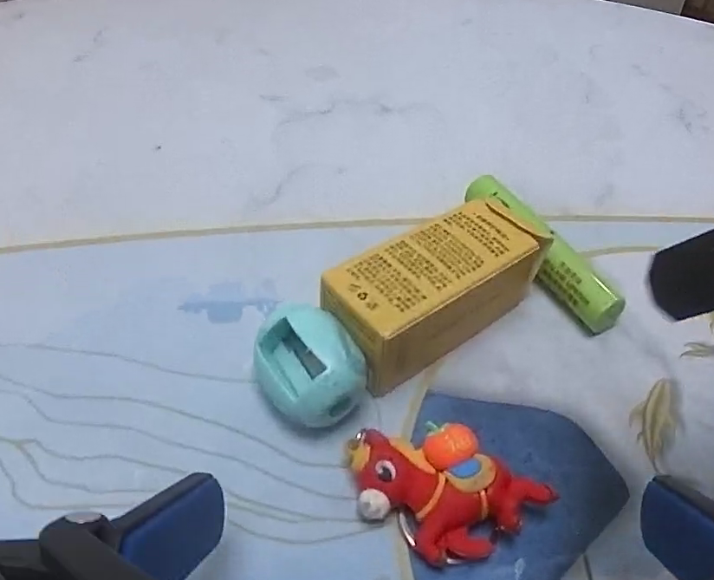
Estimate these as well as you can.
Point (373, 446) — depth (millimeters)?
Approx. 176 millimeters

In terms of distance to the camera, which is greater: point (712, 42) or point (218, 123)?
Point (712, 42)

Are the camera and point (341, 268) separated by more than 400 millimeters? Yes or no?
No

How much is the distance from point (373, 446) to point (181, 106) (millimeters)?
Approx. 225 millimeters

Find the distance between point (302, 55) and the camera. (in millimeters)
Approx. 367 millimeters

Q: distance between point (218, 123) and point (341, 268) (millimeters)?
Approx. 151 millimeters

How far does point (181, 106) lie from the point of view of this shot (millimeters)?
Approx. 323 millimeters

